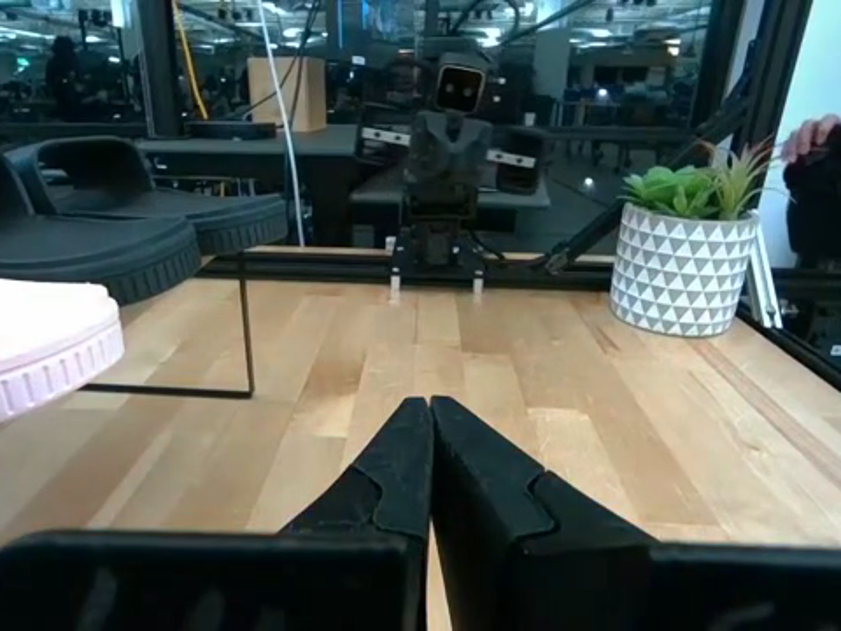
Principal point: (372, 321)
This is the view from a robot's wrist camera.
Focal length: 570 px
### How many cm is the black slide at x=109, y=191 from the camera along each axis? The axes are x right, y down, z forward; give signed x, y, z.
(-17.9, -8.8, 38.4)

### Can you work out the 3D position of the potted plant relative to the camera? Please use x right, y down, z forward and give the numbers in cm.
(33.1, -10.5, 59.0)

